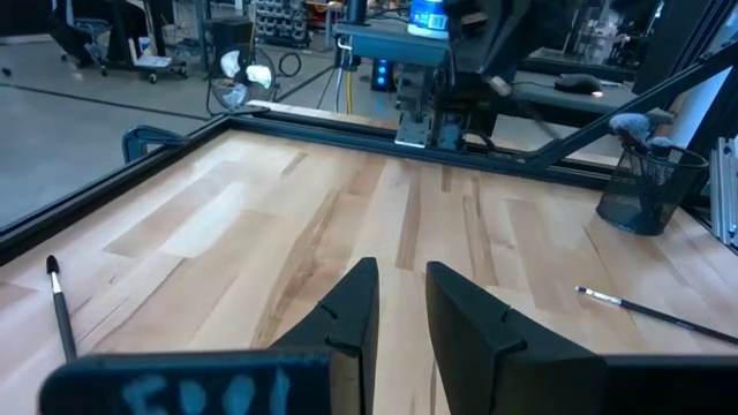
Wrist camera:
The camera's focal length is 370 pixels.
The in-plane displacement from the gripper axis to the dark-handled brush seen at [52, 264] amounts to 0.278 metres to the left and 0.092 metres down.
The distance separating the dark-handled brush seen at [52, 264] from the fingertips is 0.343 metres.
